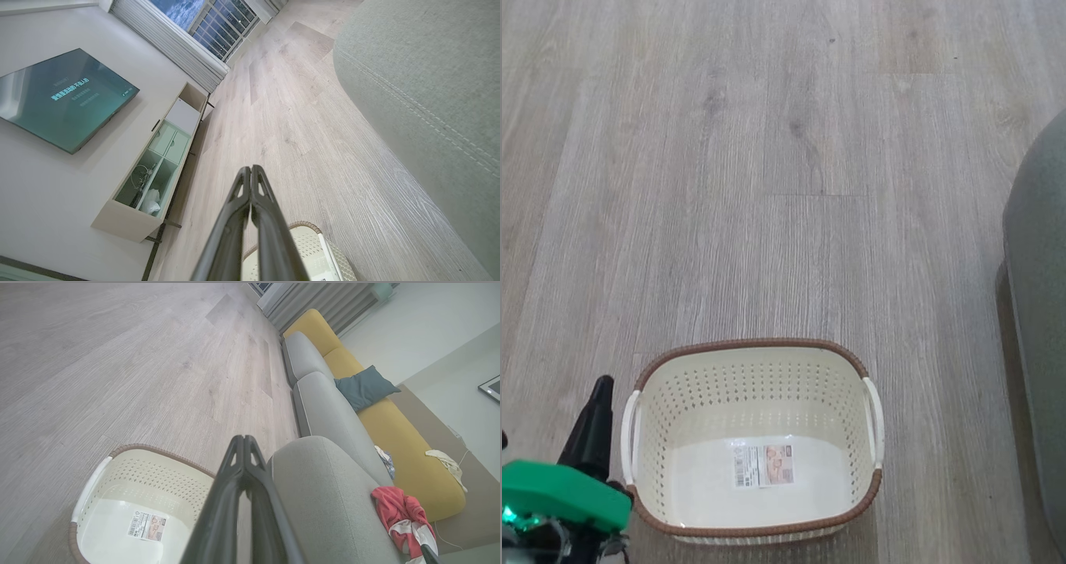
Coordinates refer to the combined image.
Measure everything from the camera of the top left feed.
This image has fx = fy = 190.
* **camera depth of the television @ (62, 97):** 1.56 m
* **pixel (447, 138) camera range:** 0.17 m
* **pixel (163, 135) z distance from camera:** 1.76 m
* **closest to lens, pixel (148, 41) or pixel (63, 37):** pixel (63, 37)
* **camera-to-pixel (434, 55) distance:** 0.19 m
* **depth order pixel (45, 23) vs pixel (47, 129) - farther:** pixel (45, 23)
* **the television @ (62, 97)–pixel (63, 37) distance:** 1.14 m
